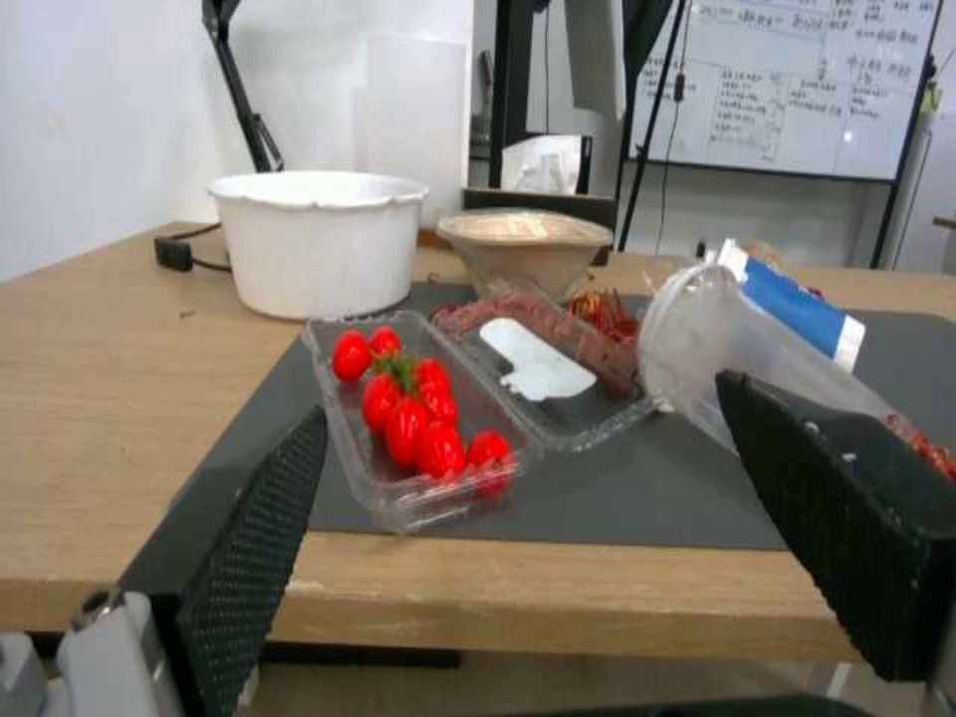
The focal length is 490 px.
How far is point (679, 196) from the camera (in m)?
2.85
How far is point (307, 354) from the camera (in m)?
0.40
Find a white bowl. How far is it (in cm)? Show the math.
Pixel: (320, 242)
Endpoints: (227, 245), (415, 245)
Size in pixels = 415 - 227 = 188 px
Physical size ≈ 17.8 cm
Depth = focal length * physical size / size in pixels = 490 * 17.8 / 188 = 46.4 cm
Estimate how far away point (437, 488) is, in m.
0.22
